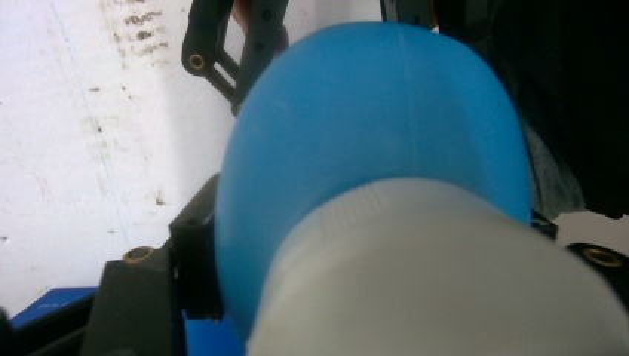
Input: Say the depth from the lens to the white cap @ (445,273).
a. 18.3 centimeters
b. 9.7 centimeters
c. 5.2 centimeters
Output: c
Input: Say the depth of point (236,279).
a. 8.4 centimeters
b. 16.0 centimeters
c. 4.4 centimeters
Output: a
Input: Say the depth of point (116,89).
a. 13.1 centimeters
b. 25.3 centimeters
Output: b
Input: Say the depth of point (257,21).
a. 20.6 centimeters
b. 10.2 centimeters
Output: b
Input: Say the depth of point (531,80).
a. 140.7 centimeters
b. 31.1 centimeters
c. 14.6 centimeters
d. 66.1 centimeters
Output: b
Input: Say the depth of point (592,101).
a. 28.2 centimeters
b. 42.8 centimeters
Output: a
